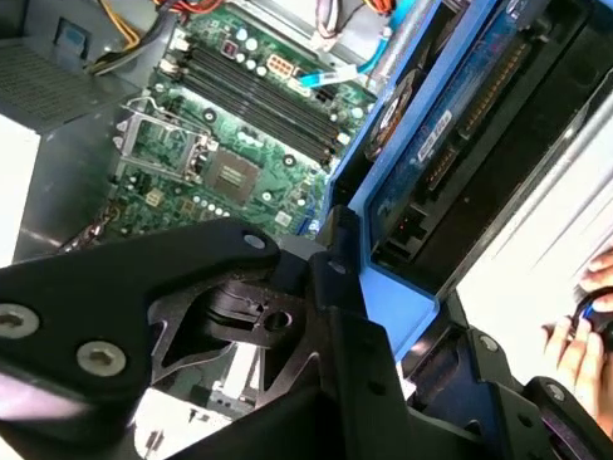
The processor chip located at <231, 176> has a width of 40 mm.
